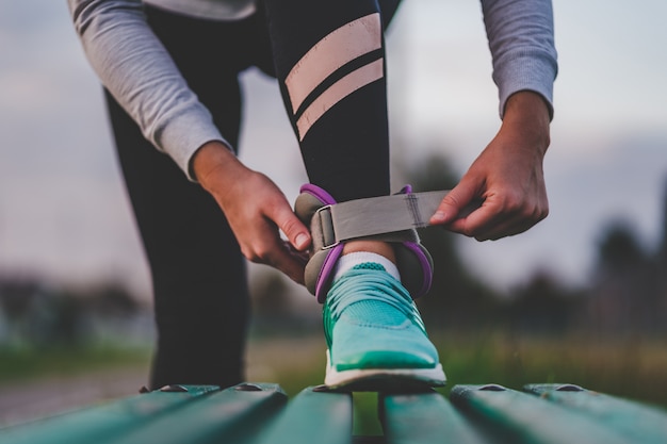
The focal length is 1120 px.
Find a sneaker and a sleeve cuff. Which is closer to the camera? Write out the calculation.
Sneaker: pixel (376, 334), depth ≈ 93.2 cm
Sleeve cuff: pixel (526, 79), depth ≈ 110.1 cm
Depths: 93.2 < 110.1
Closer: sneaker
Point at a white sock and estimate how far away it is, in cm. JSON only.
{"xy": [363, 259], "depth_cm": 103.2}
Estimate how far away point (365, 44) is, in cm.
104.9
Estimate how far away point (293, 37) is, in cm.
105.8
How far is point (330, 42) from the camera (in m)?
1.041
